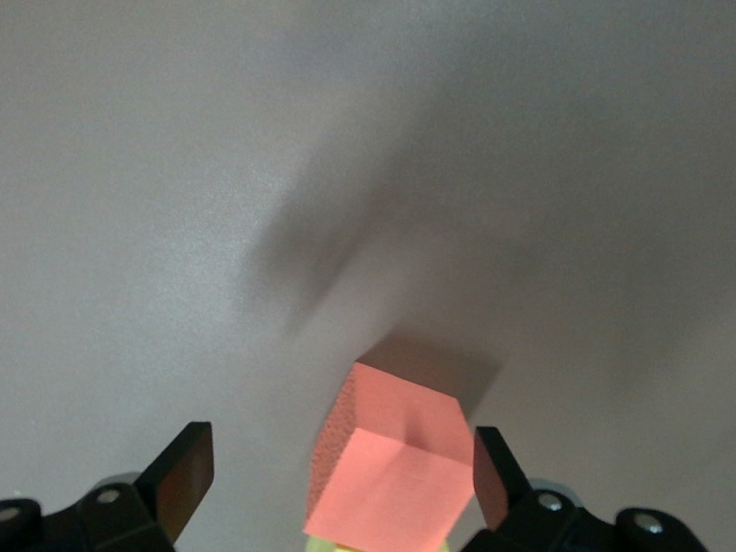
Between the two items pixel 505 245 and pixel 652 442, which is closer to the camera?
pixel 505 245

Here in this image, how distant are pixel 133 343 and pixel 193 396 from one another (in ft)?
0.136

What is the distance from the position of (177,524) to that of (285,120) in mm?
161

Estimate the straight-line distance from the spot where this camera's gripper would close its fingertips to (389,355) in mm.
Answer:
80

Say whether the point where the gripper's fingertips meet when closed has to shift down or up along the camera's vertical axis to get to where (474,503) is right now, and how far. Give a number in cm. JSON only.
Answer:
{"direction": "down", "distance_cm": 7.4}

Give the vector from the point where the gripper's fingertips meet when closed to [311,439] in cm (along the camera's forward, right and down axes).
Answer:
(8.6, -2.4, 2.7)

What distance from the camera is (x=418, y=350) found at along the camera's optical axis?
0.238m

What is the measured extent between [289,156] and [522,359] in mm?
161

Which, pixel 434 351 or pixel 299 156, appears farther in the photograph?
pixel 434 351

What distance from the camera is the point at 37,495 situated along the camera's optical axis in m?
0.251

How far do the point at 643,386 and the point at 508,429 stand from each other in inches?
3.17

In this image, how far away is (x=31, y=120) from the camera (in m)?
0.194

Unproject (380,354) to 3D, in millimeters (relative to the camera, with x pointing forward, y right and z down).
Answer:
(238, 5, 39)

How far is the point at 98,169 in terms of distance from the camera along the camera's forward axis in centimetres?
20.2

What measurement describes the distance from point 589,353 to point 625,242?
0.208ft

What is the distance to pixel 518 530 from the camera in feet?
0.305

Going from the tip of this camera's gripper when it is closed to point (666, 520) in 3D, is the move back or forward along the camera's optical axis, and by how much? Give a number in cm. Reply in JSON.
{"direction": "back", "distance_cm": 6.8}

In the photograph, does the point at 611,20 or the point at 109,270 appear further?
the point at 109,270

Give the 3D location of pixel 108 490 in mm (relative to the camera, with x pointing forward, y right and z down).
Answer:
(105, -63, 50)

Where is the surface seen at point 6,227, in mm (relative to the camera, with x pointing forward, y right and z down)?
(207, -171, -25)

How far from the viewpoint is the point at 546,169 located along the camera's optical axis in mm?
213

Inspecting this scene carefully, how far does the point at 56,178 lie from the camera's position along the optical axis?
0.202m

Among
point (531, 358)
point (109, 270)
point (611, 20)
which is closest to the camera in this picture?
point (611, 20)

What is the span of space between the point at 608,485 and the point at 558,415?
65 millimetres

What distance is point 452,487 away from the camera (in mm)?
194

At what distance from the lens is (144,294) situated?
22.0 centimetres

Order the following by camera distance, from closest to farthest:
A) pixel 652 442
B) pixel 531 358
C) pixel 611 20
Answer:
1. pixel 611 20
2. pixel 531 358
3. pixel 652 442
